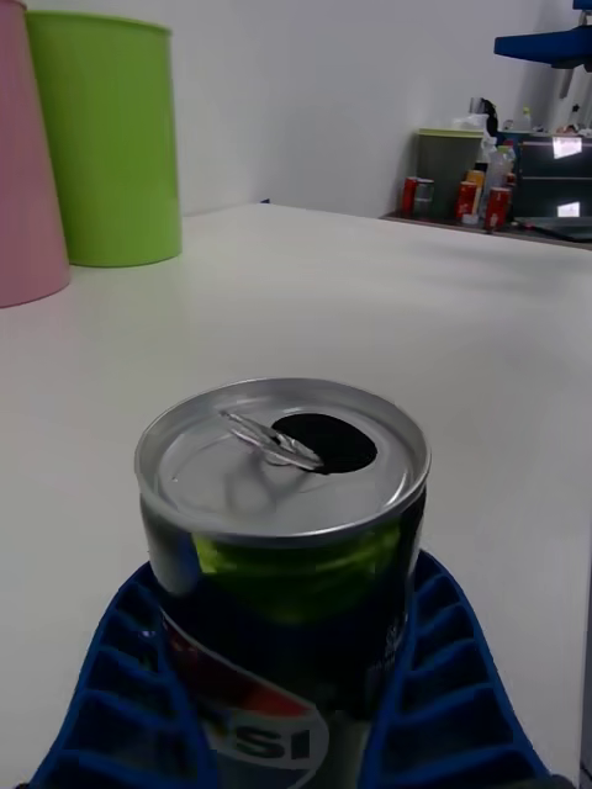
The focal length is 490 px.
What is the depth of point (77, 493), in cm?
22.3
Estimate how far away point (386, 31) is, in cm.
112.2
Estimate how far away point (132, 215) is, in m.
0.506
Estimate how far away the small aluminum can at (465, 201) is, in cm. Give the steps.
Physical span ≈ 9.6 cm
Opposite edges: (463, 214), (469, 182)
Span in pixels = √((469 − 463)² + (214 − 182)²) = 33 px
Distance = focal length × physical span / span in pixels = 490 × 9.6 / 33 = 142.5 cm
